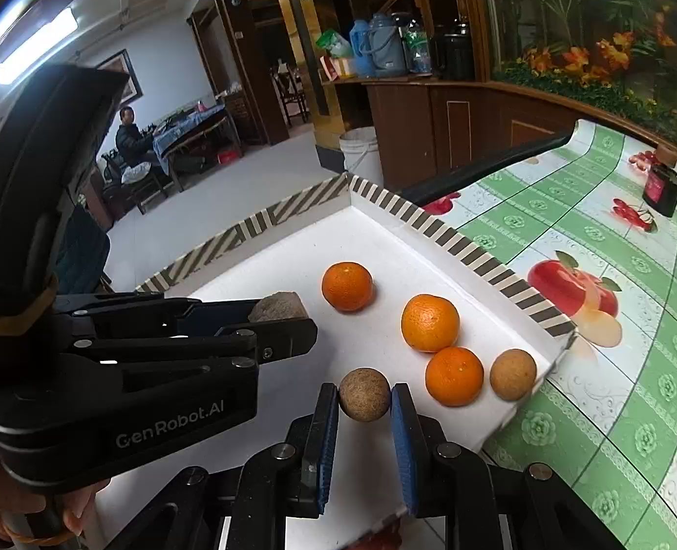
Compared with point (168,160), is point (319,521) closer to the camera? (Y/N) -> Y
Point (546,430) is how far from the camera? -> 12 cm
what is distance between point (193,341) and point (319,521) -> 11 cm
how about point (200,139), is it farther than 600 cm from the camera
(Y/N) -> N
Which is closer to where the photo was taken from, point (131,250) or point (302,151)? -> point (131,250)
